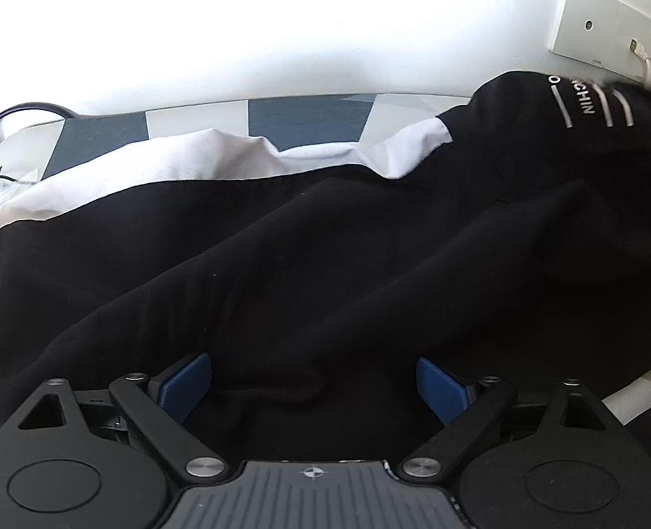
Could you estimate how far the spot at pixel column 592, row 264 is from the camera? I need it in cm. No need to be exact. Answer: Roughly 15 cm
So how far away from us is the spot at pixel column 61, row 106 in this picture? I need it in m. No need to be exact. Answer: Roughly 0.26 m
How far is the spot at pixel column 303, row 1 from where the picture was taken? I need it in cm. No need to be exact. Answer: Roughly 23 cm
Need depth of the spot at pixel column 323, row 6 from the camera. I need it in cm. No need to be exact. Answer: Roughly 24 cm
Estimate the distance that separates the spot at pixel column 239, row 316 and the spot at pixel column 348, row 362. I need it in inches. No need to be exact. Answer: Roughly 2 in
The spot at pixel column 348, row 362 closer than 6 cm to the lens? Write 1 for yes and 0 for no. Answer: 0
